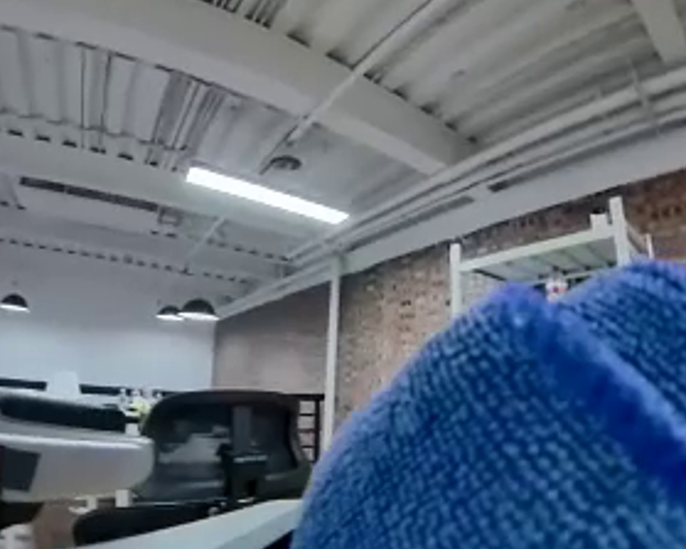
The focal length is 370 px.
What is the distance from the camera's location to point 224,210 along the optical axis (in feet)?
11.091

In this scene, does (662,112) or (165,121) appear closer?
(662,112)

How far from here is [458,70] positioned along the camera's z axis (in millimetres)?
1989

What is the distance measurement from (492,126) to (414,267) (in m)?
1.341

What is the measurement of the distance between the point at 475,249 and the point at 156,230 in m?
3.106

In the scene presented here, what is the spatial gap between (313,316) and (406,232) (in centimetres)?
149.9

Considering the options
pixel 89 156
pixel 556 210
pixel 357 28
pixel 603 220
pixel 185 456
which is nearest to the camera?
pixel 185 456

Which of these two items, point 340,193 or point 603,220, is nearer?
point 603,220

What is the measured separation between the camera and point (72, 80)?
6.559 ft

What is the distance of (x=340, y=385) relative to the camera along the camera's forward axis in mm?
3797

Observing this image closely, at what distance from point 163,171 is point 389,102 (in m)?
2.045

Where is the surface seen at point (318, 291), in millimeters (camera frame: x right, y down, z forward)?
(-281, 193, 4219)

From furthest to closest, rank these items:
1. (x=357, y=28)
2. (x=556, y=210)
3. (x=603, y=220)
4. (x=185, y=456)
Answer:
(x=556, y=210)
(x=357, y=28)
(x=603, y=220)
(x=185, y=456)

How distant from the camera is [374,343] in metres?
3.485

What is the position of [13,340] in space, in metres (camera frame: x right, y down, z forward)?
(-3.620, 0.618, 3.273)

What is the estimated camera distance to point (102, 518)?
44.9 centimetres

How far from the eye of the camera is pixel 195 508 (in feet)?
1.728

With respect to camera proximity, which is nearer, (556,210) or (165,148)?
(556,210)

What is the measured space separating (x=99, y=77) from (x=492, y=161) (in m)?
2.539

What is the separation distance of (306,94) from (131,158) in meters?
1.949

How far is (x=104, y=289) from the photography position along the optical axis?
388.3cm

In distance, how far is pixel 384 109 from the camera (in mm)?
2144

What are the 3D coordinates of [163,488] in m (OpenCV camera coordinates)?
(-0.287, 0.329, 0.493)
